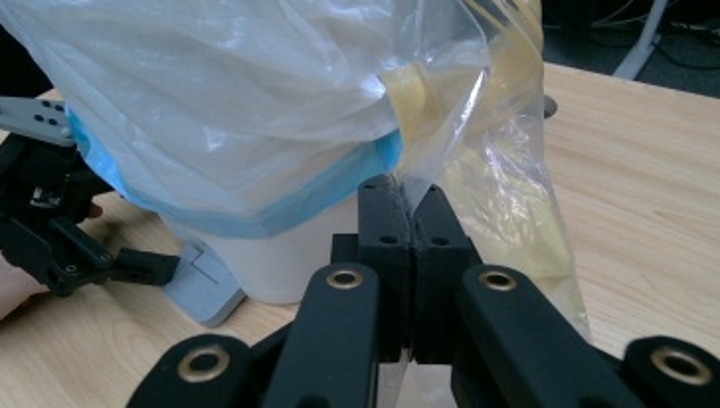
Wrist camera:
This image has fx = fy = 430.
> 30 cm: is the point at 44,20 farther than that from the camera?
No.
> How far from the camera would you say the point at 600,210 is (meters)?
Around 0.322 m.
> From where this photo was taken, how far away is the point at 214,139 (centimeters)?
17.4 cm.
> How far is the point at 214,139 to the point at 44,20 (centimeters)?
About 6.5 cm, straight-line.
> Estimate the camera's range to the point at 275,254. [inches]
9.7 in or so.
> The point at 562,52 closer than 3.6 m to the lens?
Yes.
